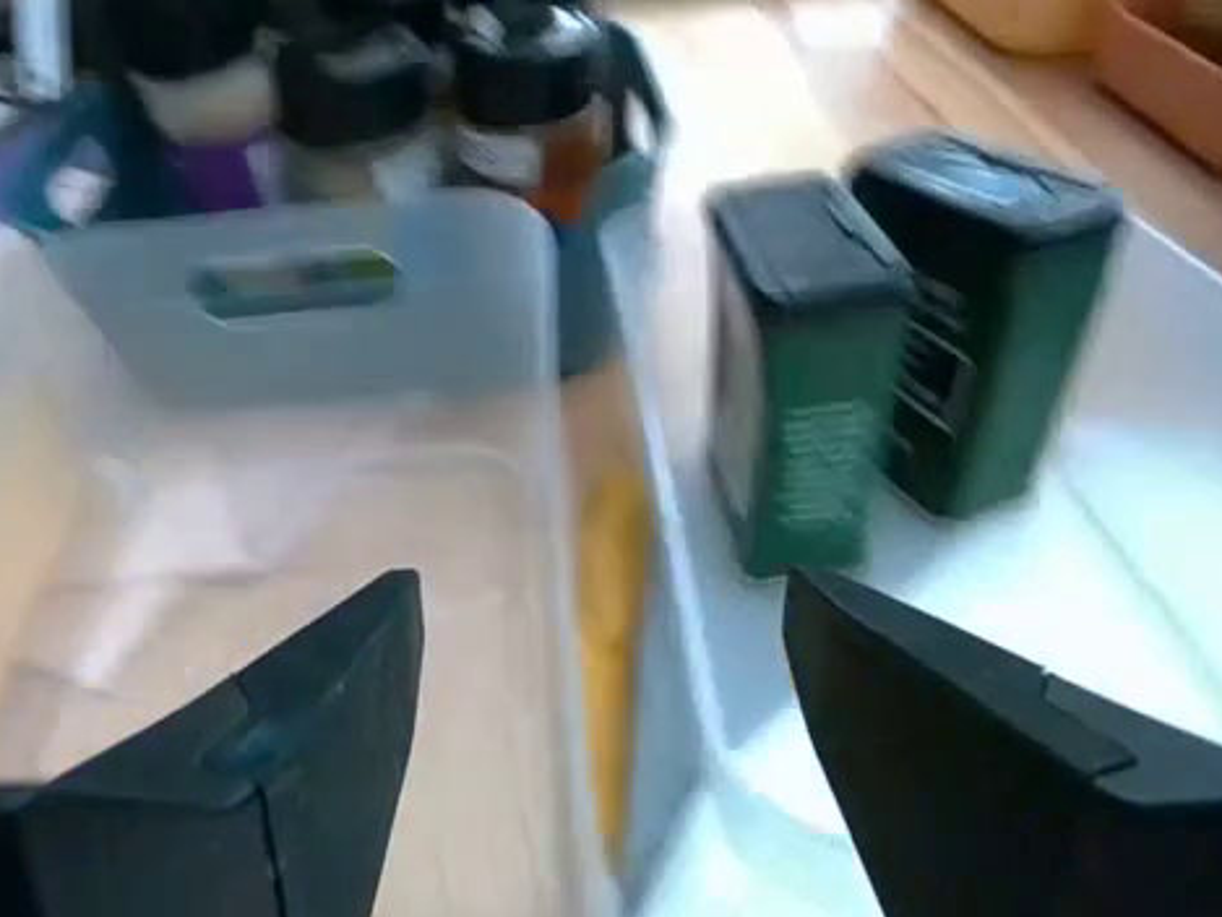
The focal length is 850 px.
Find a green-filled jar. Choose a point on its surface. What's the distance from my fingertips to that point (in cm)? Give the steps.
Where the fingertips would meet: pixel (600, 616), depth ~ 10.9 cm
Green-filled jar: pixel (1001, 225), depth ~ 17.2 cm
Ahead = object depth - fingertip depth = 17.2 - 10.9 = 6.3 cm
Right of the fingertips ~ 8.9 cm
Down from the fingertips ~ -6.9 cm
Total distance = sqrt(ahead**2 + right**2 + down**2) = sqrt(6.3**2 + 8.9**2 + (-6.9)**2) = 12.9 cm
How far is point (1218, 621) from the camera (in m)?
0.190
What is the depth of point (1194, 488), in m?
0.215
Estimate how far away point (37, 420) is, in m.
0.229
